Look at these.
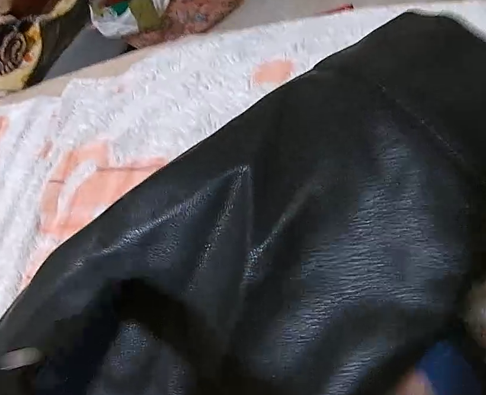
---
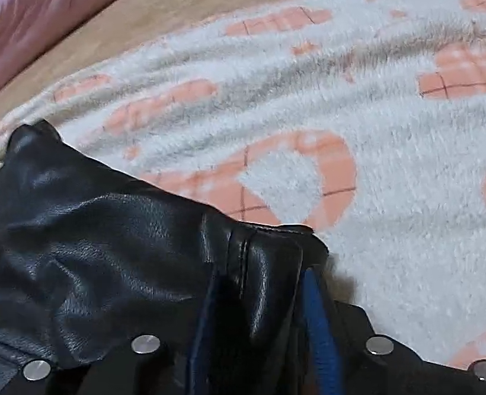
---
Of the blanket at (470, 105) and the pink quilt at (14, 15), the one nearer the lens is the blanket.
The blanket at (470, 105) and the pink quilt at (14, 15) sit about 96.1 cm from each other.
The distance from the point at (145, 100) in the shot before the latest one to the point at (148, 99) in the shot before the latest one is 0.3 cm.
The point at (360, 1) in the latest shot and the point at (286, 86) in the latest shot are 18.7 cm apart.
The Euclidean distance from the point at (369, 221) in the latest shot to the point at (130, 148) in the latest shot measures 22.7 cm.
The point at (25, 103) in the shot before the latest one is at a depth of 45.8 cm.
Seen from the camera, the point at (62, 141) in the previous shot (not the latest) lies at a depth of 27.5 cm.
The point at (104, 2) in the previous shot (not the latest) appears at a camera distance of 119.3 cm.
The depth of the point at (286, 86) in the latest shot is 29.3 cm.
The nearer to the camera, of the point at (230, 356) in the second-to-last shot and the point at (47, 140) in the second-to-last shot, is the point at (230, 356) in the second-to-last shot.
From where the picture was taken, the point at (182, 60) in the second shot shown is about 39.6 cm away.
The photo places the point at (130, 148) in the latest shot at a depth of 32.5 cm.
